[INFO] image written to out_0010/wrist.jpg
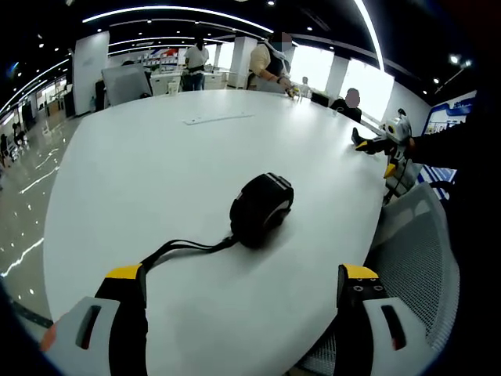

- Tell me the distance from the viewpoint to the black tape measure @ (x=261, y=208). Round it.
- 0.18 metres.
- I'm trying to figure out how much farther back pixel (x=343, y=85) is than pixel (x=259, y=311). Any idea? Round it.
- 3.48 metres.
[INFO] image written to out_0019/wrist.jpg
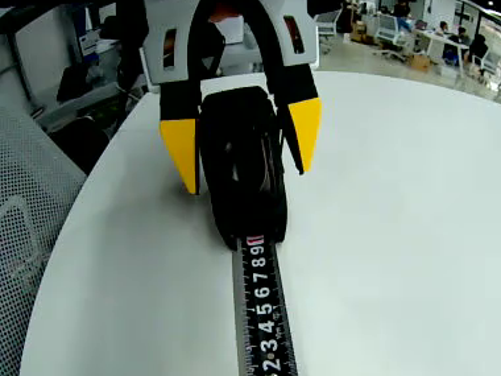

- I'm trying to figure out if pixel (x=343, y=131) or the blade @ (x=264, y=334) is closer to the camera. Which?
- The blade @ (x=264, y=334).
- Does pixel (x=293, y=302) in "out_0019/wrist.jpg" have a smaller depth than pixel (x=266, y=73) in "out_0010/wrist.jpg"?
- Yes.
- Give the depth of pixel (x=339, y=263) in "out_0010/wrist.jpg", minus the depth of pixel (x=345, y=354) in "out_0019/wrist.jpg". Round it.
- 0.10 metres.
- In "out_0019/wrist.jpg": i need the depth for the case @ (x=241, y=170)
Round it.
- 0.16 metres.
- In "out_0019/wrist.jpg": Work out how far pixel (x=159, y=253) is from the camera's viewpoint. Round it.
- 0.18 metres.
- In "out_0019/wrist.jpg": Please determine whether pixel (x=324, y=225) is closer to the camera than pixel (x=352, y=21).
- Yes.
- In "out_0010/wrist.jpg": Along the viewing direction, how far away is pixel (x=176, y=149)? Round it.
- 0.37 metres.
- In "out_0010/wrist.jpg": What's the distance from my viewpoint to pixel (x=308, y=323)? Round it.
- 0.15 metres.
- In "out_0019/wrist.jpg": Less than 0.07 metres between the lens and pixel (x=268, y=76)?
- No.
